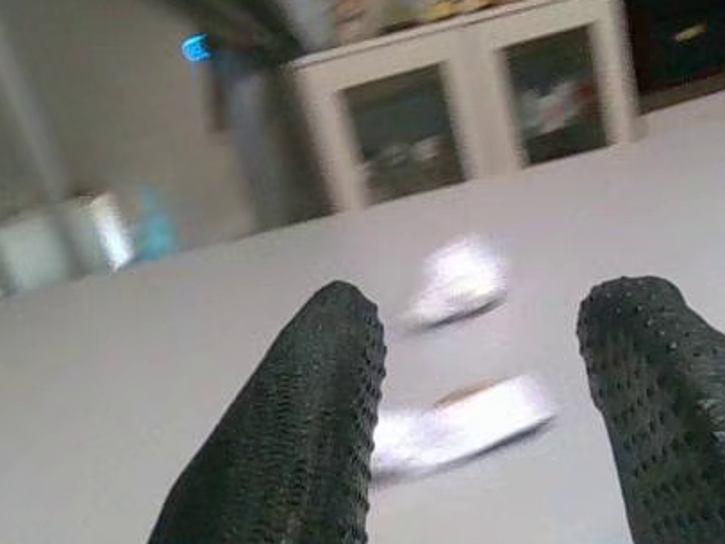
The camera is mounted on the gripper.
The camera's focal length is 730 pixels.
[request] For this photo, is the flat scrap at <466, 425> or the wad at <454, 282> closer to the camera?
[reply] the flat scrap
[request] quick q: point <668, 527> under 0.049 meters from the cam?
[reply] no
[request] What is the depth value of point <200, 462>?
[reply] 0.068 meters
